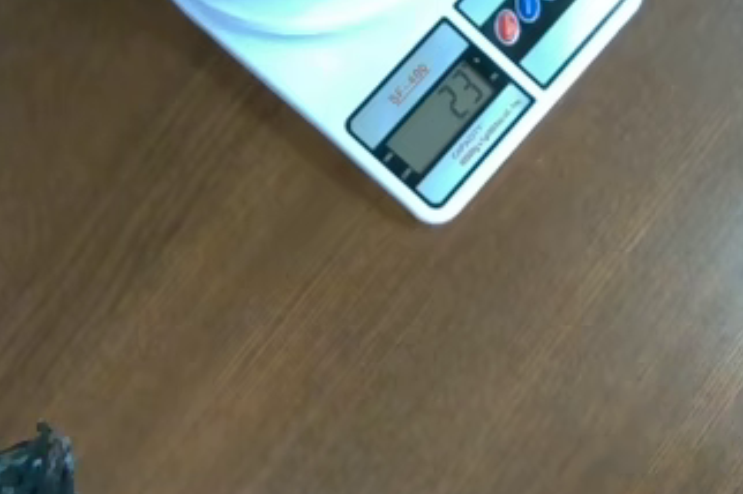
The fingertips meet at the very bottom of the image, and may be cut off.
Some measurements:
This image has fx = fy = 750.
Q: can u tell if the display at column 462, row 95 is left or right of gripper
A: right
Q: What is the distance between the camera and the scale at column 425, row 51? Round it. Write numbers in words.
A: thirty-three centimetres
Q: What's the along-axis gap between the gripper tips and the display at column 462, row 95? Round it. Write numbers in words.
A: twenty-five centimetres
